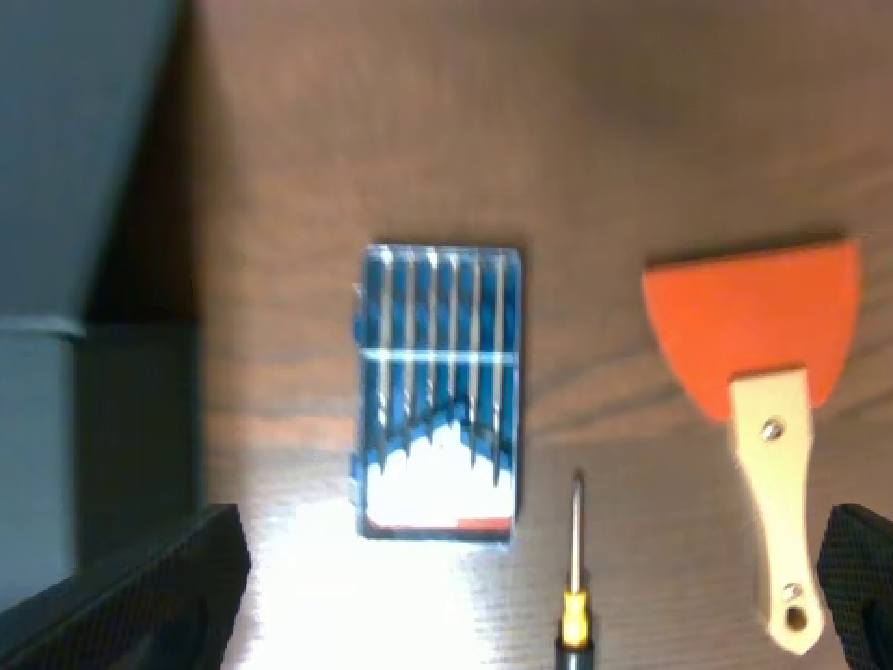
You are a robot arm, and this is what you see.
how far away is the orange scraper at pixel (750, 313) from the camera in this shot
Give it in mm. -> 268 millimetres
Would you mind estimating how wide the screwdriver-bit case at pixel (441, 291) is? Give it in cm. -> 7.3 centimetres
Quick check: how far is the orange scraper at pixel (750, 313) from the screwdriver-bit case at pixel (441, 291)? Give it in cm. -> 13.9 centimetres
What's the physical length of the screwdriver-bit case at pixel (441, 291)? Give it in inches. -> 5.3 inches
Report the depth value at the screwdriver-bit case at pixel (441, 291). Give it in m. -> 0.276 metres
